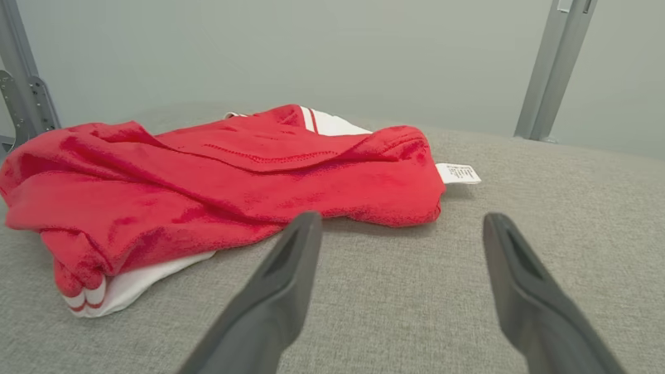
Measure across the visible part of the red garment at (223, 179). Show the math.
Actual size ≈ 28.0 cm
Edge pixels: (7, 225), (425, 138)
Apparent size = √((425 - 7)² + (225 - 138)²) = 427 px
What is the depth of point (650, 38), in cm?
66.8
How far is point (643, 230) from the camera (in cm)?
30.6
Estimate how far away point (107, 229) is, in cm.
20.3
